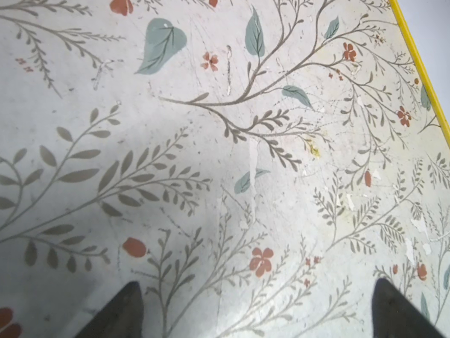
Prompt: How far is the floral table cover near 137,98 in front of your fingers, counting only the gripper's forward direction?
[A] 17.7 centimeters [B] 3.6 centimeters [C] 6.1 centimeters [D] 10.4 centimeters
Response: [C]

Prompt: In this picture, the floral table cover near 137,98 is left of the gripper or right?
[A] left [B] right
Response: [A]

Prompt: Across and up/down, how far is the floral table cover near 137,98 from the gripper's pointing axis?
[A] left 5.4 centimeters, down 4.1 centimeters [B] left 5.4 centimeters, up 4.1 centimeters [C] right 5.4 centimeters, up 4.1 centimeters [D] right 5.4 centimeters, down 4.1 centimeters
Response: [B]

